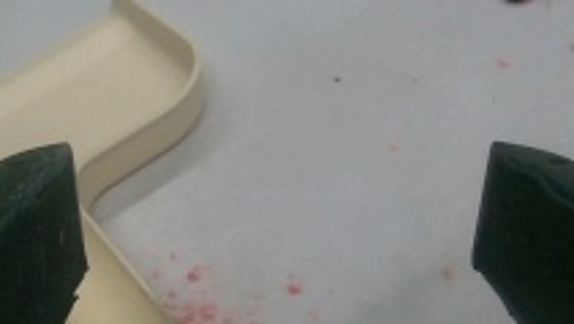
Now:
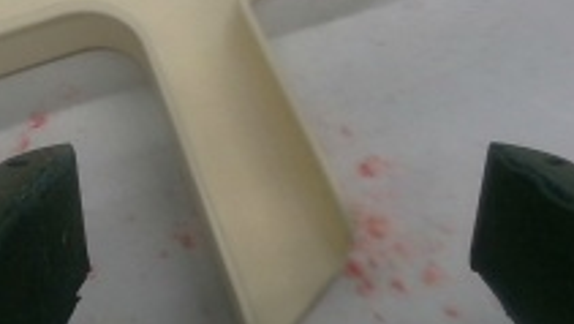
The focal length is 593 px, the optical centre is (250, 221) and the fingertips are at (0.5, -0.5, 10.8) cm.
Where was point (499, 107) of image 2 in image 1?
[281, 206]
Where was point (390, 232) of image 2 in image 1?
[218, 312]
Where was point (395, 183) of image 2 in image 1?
[215, 278]
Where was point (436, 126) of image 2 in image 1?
[238, 232]
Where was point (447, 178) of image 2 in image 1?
[253, 263]
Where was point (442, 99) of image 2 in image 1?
[238, 214]
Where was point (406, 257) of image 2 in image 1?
out of view
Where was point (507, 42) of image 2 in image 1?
[277, 164]
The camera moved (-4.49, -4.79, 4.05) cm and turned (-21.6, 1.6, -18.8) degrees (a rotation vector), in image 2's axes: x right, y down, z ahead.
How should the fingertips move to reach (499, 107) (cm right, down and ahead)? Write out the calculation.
In image 1: (281, 206)
Lens distortion: small
With the camera's turn undone = (281, 206) rotated by (21.6, -1.6, 18.8) degrees = (309, -17)
Shift in x = 309 - 499 = -190 px
Pixels from centre = 309 - 250 = 59 px
Depth = (focal length × move right - pixels from centre × move ahead) / shift = (593 × (-4.49) - 59 × 4.05) / (-190) = (-2662.57 - 238.95) / (-190) = -2901.52 / (-190) = 15.3 cm
Right of the camera = (x - centre x) × depth / focal length = (499 - 250) × 15.3 / 593 = 6.4 cm
Down from the camera = (y - centre y) × depth / focal length = (107 - 221) × 15.3 / 593 = -2.9 cm
Offset = (right, down, depth) - fingertips = (6.4, -2.9, 15.3) - (0.5, -0.5, 10.8) = (5.9, -2.4, 4.5) cm
Between the fingers? no
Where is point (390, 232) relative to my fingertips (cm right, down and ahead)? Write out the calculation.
In image 1: (218, 312)
Lens distortion: small
With the camera's turn undone = (218, 312) rotated by (21.6, -1.6, 18.8) degrees = (210, 71)
Shift in x = 210 - 390 = -180 px
Pixels from centre = 210 - 250 = -40 px
Depth = (focal length × move right - pixels from centre × move ahead) / shift = (593 × (-4.49) - (-40) × 4.05) / (-180) = (-2662.57 - (-162)) / (-180) = -2500.57 / (-180) = 13.9 cm
Right of the camera = (x - centre x) × depth / focal length = (390 - 250) × 13.9 / 593 = 3.3 cm
Down from the camera = (y - centre y) × depth / focal length = (232 - 221) × 13.9 / 593 = 0.3 cm
Offset = (right, down, depth) - fingertips = (3.3, 0.3, 13.9) - (0.5, -0.5, 10.8) = (2.8, 0.8, 3.1) cm
Between the fingers? no
